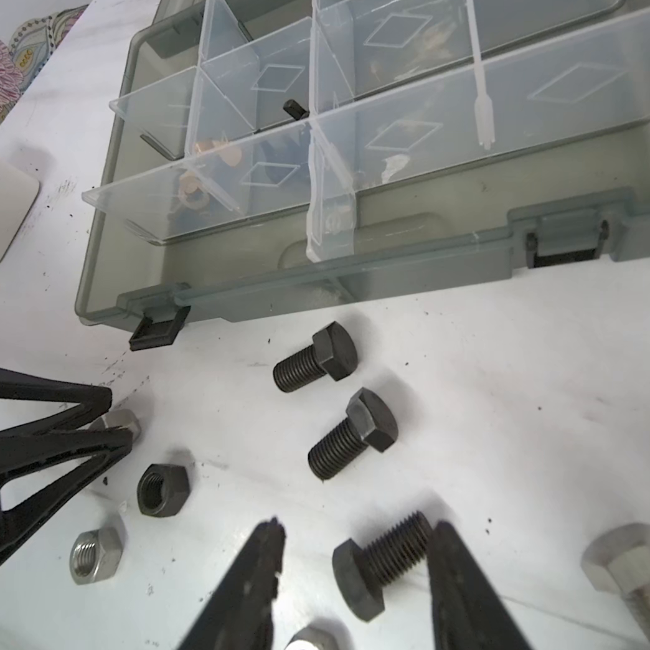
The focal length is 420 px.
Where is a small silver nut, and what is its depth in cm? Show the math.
Pixel: (96, 553)
Endpoints: (69, 561), (122, 550)
Apparent span = sqrt((122 - 69)^2 + (561 - 550)^2) = 54 px
True span ≈ 2.8 cm
Distance = focal length * true span / apparent span = 420 * 2.8 / 54 = 21.8 cm
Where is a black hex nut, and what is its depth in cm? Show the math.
Pixel: (162, 490)
Endpoints: (137, 490), (190, 490)
Apparent span = 190 - 137 = 53 px
True span ≈ 2.9 cm
Distance = focal length * true span / apparent span = 420 * 2.9 / 53 = 23.0 cm
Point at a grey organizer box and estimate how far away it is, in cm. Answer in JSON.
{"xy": [590, 169], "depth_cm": 19.1}
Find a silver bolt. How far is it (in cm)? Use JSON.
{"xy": [623, 561], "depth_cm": 13.0}
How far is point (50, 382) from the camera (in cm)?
23.1
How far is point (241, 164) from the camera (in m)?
0.21
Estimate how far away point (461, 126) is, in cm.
19.0
